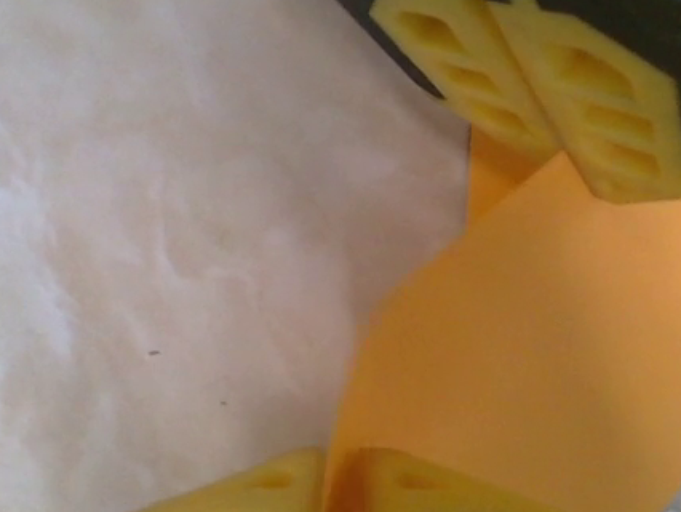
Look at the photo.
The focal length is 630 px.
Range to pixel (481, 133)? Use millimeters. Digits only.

147

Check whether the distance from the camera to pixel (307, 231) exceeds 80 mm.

yes

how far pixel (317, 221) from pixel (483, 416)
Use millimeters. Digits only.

54

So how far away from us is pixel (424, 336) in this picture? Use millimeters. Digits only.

132

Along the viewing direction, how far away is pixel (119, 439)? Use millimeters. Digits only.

117

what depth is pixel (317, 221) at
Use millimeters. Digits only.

134

